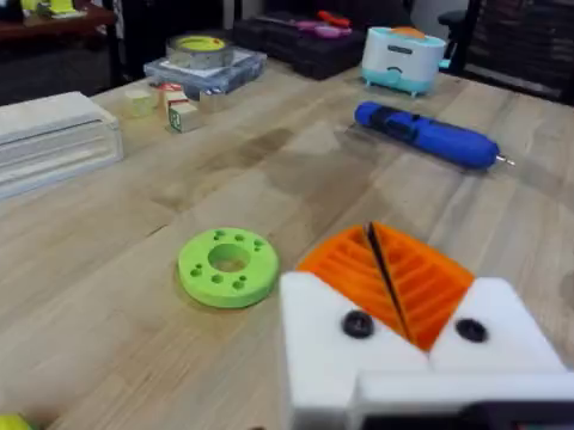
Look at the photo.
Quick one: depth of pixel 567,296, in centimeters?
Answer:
42.3 centimeters
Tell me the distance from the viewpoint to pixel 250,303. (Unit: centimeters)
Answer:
36.6 centimeters
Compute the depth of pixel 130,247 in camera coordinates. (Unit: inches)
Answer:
16.1 inches
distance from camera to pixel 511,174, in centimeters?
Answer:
60.3 centimeters
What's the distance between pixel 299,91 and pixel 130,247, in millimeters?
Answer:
467 millimeters
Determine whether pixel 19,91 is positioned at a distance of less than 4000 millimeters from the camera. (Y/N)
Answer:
Y
